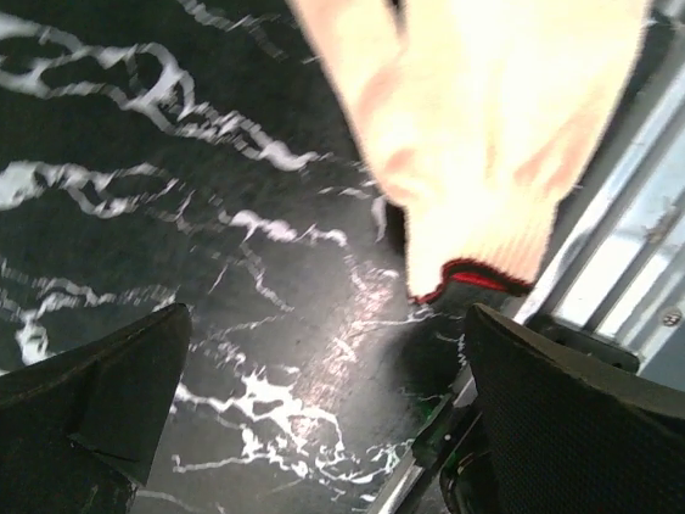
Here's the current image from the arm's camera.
How far is the spot at (155,200) away from the spot at (121,43), in centimetres? Roughly is fine. Just the number.
Answer: 6
Camera distance of the spot at (267,99), in centimetres? Roughly is fine. Just the number.
Answer: 20
depth of the spot at (501,121)
Give it in centimetres. Roughly is fine. Just the number.
Answer: 20
Length of the straight line joining the spot at (1,82) and the spot at (267,99), in centimetres? Roughly is fine. Just the number.
Answer: 10
Looking at this photo, what's the depth of the spot at (63,200), in centimetres? Roughly is fine. Just the number.
Answer: 20
